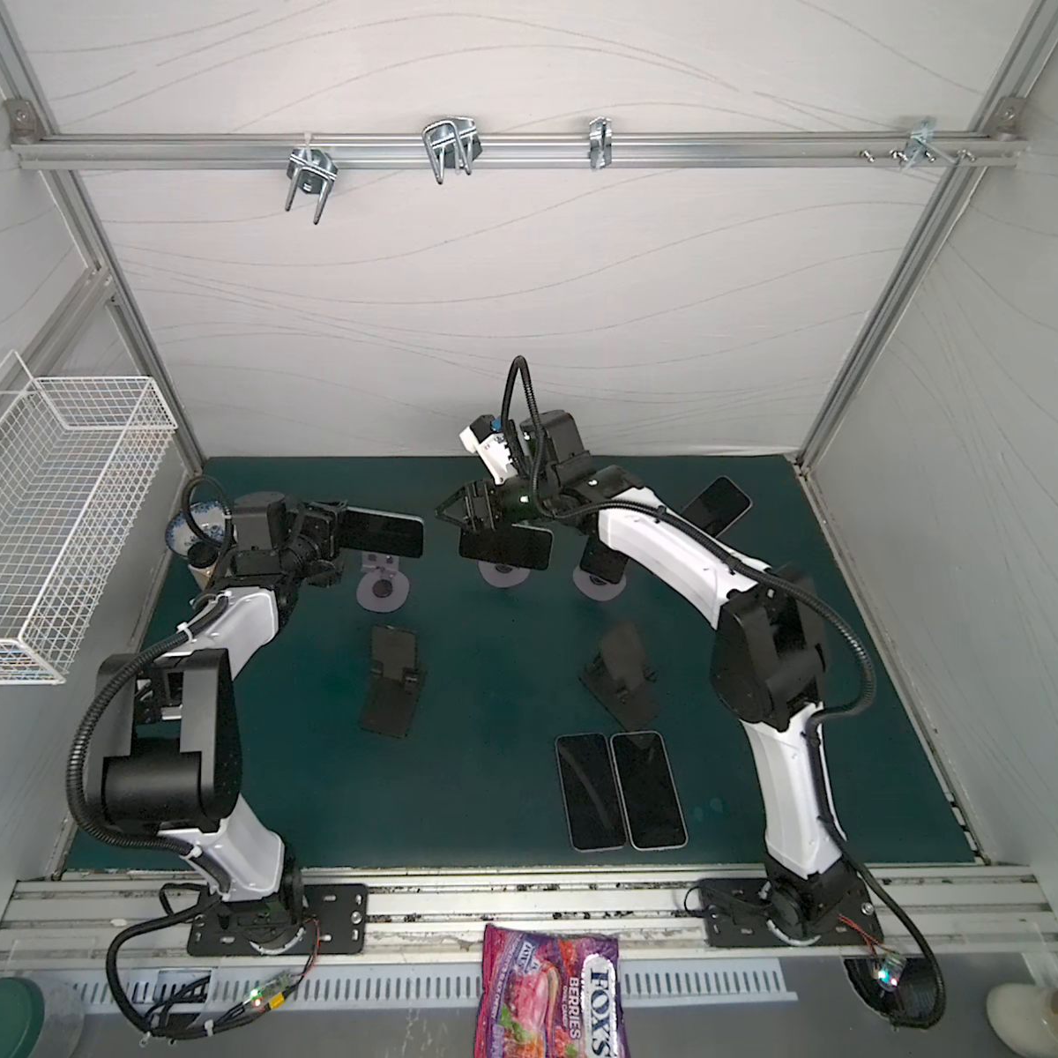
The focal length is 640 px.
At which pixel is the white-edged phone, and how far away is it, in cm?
(654, 817), 82.5 cm
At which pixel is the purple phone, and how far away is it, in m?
(579, 764), 1.208 m
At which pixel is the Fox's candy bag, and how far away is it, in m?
(559, 994), 0.690 m
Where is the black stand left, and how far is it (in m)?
(390, 694), 0.924 m
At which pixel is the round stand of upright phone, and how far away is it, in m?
(597, 587), 1.049 m
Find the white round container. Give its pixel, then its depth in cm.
(1040, 1020), 63.6 cm
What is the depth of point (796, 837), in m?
0.64
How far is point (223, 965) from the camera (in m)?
0.72
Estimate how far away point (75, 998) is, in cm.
69.8
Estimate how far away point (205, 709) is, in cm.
47.8
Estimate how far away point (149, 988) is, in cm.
71.4
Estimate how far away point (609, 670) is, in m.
0.86
